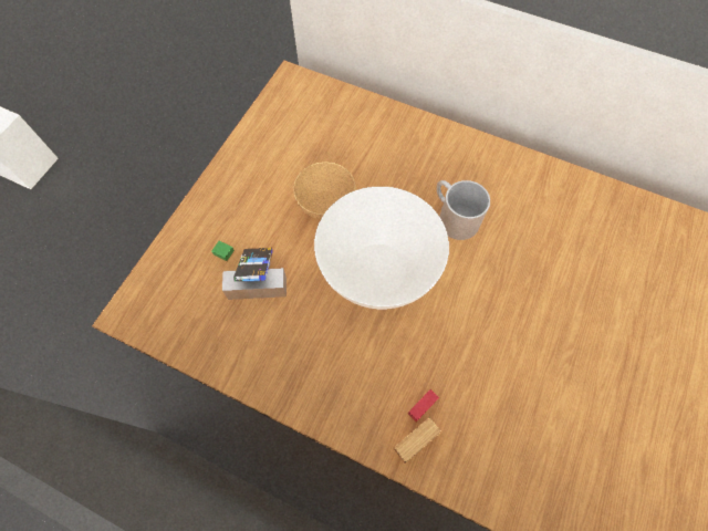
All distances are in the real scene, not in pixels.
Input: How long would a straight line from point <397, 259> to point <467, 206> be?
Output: ~7.9 inches
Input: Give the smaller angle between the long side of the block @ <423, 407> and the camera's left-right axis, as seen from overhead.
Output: ~44°
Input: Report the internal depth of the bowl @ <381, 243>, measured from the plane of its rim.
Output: ~4.6 inches
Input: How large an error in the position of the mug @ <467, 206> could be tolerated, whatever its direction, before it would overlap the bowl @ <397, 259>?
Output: ~1.7 inches
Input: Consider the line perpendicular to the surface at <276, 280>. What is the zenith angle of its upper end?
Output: ~0°
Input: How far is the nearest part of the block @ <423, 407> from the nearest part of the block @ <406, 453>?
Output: ~0.3 inches
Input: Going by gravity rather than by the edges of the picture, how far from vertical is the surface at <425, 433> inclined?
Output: ~90°
